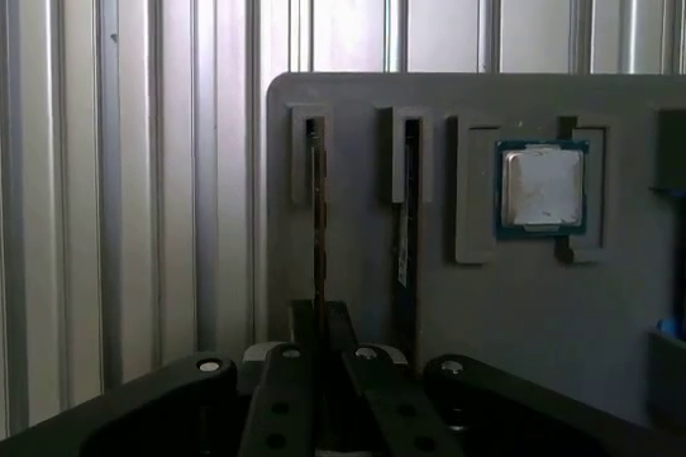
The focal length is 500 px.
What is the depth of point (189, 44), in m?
0.205
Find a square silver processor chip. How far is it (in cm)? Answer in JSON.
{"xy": [543, 175], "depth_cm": 19.3}
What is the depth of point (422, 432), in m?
0.077
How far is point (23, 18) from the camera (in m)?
0.203
